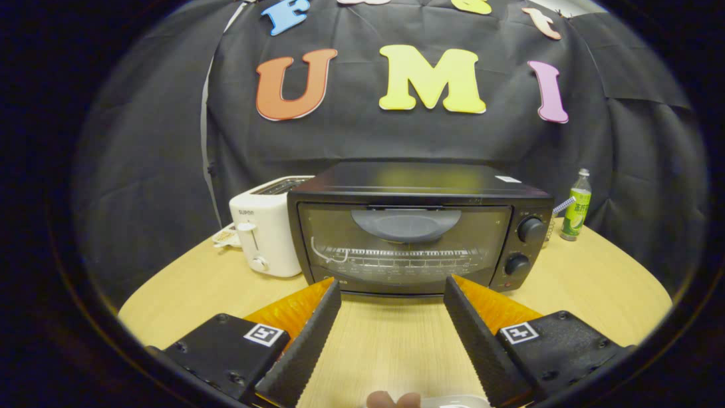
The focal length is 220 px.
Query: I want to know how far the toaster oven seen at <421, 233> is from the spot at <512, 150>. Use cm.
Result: 59.6
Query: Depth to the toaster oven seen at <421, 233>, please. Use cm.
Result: 20.4
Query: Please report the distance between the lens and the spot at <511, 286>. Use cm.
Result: 24.4
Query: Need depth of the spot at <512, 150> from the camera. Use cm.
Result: 55.9
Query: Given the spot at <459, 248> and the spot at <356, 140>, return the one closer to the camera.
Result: spot at <459, 248>
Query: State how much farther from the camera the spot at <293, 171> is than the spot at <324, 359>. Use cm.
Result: 49.0
